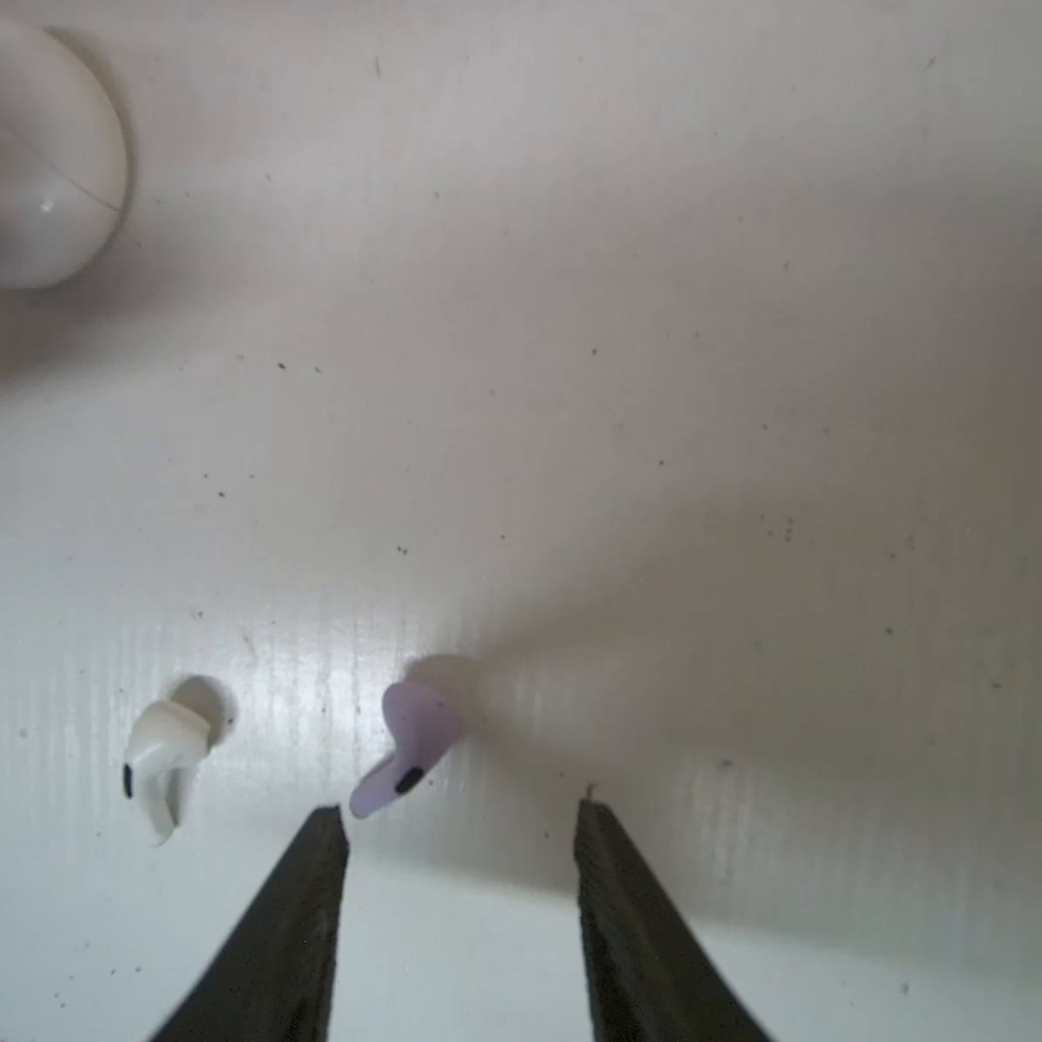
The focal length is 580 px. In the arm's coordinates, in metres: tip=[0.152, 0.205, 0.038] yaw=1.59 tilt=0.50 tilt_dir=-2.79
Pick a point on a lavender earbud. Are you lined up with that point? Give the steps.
Lavender earbud: pixel (424, 722)
Going straight down, the gripper lands at: (480, 760)
Offset right in the picture ≈ -0.013 m
Offset up in the picture ≈ 0.007 m
Picture right, in the arm's axes = (cos(yaw), sin(yaw)) = (cos(1.59), sin(1.59)) = (-0.019, 1.000)
Picture up, in the arm's axes = (-sin(yaw), cos(yaw)) = (-1.000, -0.019)
Move = offset right × picture right + offset up × picture up = -0.013 × (-0.019, 1.000) + 0.007 × (-1.000, -0.019) = (-0.007, -0.013) m
New position = tip + move = (0.152, 0.205) + (-0.007, -0.013) = (0.145, 0.192) m
Distance to move = √((-0.007)² + (-0.013)²) = 0.015 m
Lined up (within 0.02 m)? 0.015 < 0.02, so yes
